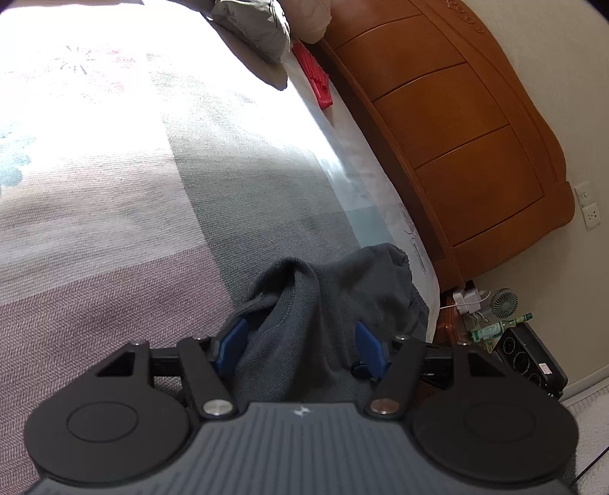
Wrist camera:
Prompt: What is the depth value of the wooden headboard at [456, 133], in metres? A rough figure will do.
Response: 0.71 metres

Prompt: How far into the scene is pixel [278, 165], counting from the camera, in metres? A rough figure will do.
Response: 0.29 metres

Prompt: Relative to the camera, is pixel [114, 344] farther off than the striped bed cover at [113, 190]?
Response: no

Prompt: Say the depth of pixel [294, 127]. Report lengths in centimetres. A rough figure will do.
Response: 37 centimetres

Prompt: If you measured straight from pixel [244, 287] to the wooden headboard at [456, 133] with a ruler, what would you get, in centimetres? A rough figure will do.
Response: 84 centimetres

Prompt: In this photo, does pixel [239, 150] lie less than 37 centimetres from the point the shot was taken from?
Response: yes

